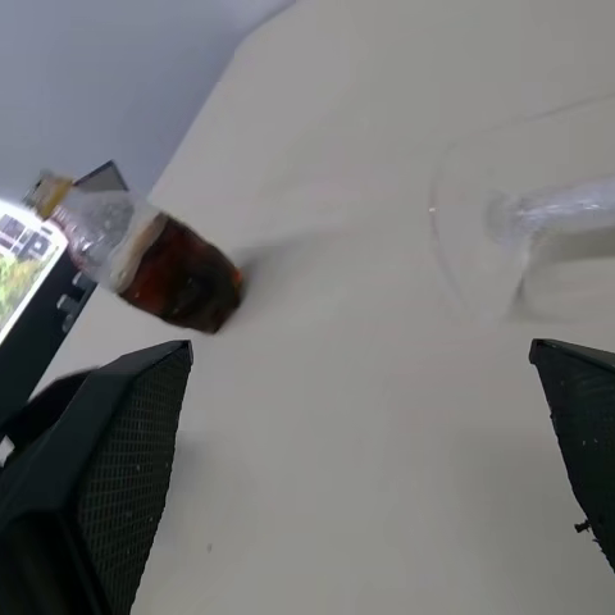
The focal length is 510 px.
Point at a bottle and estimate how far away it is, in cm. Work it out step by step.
Location: (130, 246)
Edges: (33, 189), (234, 310)
Apparent span = √((234 - 33)² + (310 - 189)²) = 235 px
Physical span ≈ 15.0 cm
Depth = focal length × physical span / apparent span = 510 × 15.0 / 235 = 32.6 cm
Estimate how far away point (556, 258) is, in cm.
20.8
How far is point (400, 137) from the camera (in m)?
0.334
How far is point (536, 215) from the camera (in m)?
0.201
